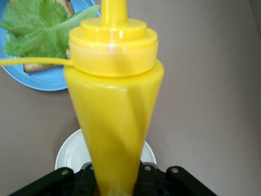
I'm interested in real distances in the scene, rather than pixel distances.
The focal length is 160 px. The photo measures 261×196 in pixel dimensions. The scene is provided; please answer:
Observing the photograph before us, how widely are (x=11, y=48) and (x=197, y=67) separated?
33.2 centimetres

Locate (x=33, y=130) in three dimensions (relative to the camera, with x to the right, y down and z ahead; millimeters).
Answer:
(-198, 63, 315)

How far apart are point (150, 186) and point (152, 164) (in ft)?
0.112

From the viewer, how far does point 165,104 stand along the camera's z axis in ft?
1.052

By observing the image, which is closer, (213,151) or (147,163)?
(147,163)

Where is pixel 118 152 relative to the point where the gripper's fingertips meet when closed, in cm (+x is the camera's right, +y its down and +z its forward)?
(0.4, -3.1, -8.1)

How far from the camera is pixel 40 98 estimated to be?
30.9cm

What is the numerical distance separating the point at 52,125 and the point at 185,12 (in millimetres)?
342

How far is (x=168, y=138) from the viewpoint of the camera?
0.330 m

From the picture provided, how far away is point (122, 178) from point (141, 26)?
0.110m

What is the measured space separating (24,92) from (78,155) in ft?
0.537

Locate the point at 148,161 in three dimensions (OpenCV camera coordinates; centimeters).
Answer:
(3.3, 12.6, 31.5)

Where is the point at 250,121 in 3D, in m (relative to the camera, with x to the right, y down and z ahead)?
(0.254, 0.049, 0.334)

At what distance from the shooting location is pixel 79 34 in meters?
0.065

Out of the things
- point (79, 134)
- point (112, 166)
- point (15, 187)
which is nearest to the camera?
point (112, 166)

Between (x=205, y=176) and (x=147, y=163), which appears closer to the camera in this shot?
(x=147, y=163)

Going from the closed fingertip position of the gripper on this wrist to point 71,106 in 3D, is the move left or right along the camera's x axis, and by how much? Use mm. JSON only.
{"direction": "left", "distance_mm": 108}

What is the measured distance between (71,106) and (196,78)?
0.256m

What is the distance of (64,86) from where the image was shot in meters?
0.290

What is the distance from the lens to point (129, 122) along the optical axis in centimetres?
7.2

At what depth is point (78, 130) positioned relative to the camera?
0.294 meters

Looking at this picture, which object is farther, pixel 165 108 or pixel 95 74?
pixel 165 108

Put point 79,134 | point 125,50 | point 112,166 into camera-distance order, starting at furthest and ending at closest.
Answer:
point 79,134 → point 112,166 → point 125,50

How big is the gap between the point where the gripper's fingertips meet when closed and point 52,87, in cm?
19.9

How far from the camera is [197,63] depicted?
0.313m

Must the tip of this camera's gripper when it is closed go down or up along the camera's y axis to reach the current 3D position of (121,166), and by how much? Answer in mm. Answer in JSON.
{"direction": "up", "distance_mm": 21}

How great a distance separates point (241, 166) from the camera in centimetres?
34.6
